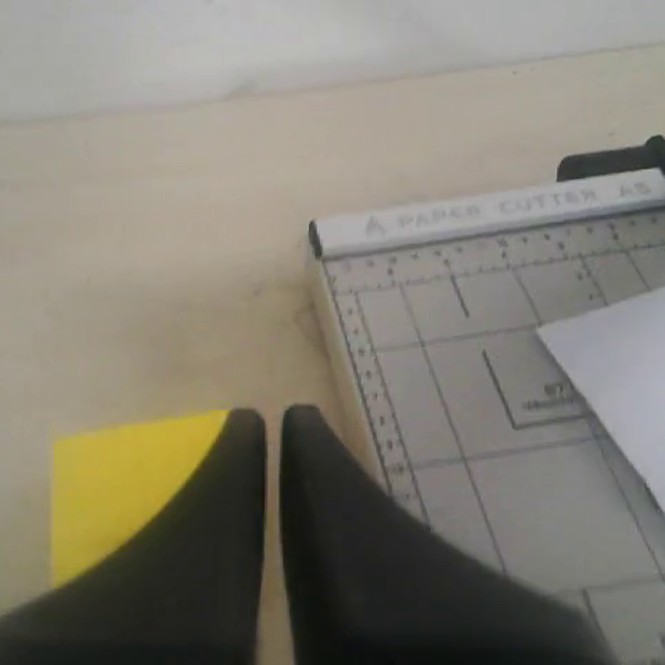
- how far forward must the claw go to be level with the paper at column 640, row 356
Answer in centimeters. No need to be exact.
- About 15 centimeters along the axis.
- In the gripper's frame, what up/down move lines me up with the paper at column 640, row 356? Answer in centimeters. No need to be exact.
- It's 5 centimeters down.
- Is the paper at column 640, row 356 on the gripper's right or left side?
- I'd say right.
